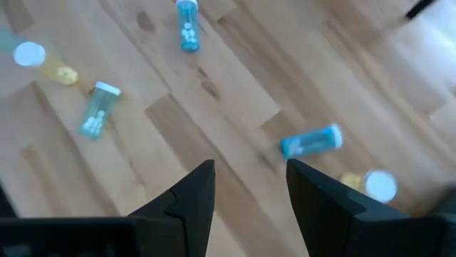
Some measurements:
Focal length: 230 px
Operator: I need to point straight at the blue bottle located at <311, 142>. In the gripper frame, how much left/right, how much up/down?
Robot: right by 3.0 in and down by 1.9 in
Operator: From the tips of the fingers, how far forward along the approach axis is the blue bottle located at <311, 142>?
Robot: approx. 5.4 in
